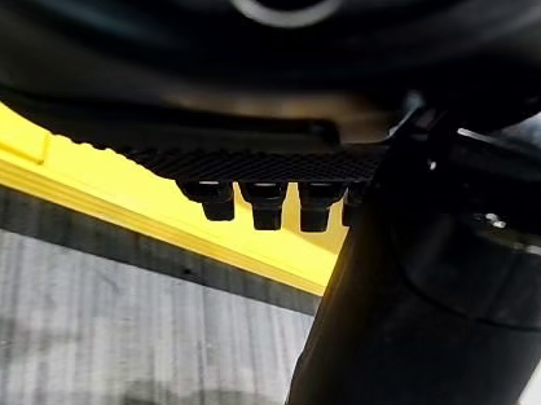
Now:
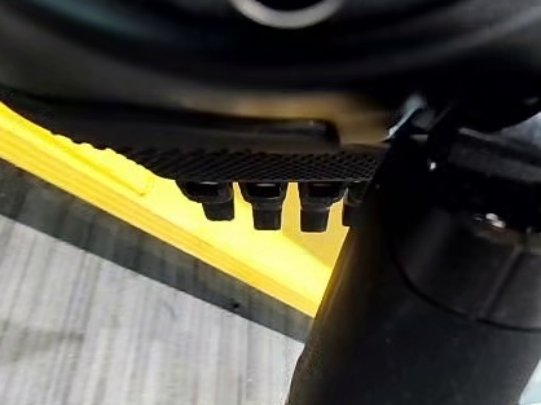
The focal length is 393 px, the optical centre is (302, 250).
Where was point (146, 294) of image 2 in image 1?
[82, 269]
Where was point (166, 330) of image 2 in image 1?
[110, 305]
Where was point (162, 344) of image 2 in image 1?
[107, 320]
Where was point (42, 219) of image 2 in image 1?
out of view
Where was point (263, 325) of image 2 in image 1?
[220, 289]
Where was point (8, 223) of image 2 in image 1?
out of view
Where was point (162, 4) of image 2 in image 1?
on the gripper
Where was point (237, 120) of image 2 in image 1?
on the gripper
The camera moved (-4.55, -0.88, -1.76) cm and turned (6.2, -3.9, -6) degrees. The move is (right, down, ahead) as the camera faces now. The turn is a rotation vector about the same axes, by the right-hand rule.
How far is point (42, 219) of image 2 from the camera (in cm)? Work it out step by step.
Match in image 1: out of view, so can't triangulate
Estimated depth ≈ 55.1 cm
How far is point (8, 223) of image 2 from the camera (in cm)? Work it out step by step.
Match in image 1: out of view, so can't triangulate
Estimated depth ≈ 51.6 cm
